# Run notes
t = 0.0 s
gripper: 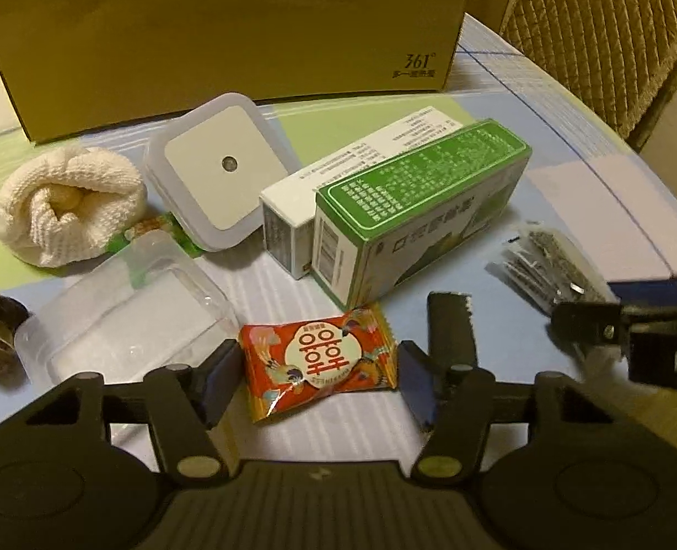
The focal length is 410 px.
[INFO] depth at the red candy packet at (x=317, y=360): 0.156 meters
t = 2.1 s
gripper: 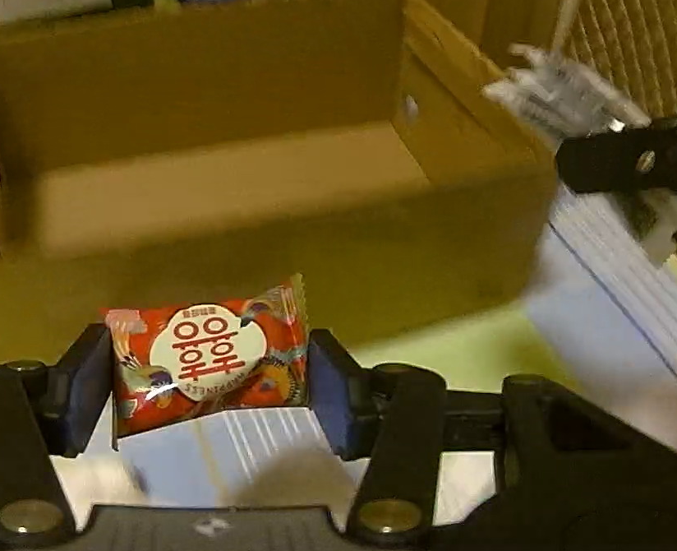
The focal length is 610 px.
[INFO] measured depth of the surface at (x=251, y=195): 0.451 meters
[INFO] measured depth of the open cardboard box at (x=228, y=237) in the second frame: 0.257 meters
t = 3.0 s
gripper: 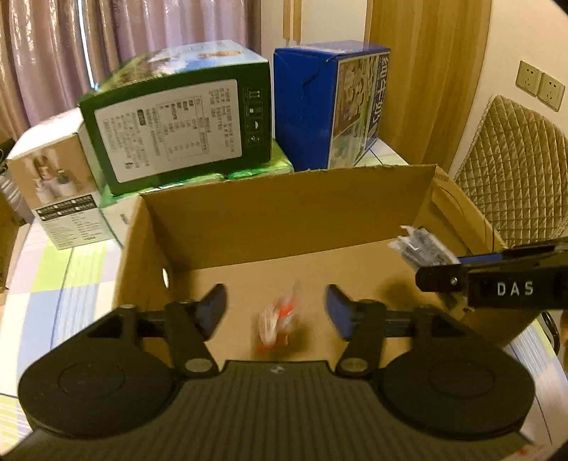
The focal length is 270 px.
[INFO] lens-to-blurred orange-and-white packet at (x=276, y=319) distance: 0.273 meters
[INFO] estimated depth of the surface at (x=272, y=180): 0.243 meters
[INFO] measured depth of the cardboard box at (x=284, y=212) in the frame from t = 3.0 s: 0.276 meters
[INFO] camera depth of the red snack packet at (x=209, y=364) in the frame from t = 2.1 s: 0.148 meters
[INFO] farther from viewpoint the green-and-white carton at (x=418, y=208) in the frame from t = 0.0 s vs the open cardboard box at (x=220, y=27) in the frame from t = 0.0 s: the open cardboard box
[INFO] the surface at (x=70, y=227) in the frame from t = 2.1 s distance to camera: 0.410 meters
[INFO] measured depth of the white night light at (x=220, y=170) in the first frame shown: 0.180 meters
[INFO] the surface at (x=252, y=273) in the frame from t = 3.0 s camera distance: 0.316 meters
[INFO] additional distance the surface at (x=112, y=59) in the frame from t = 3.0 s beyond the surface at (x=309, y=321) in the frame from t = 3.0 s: 0.527 meters
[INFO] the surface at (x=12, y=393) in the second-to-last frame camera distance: 0.086 meters
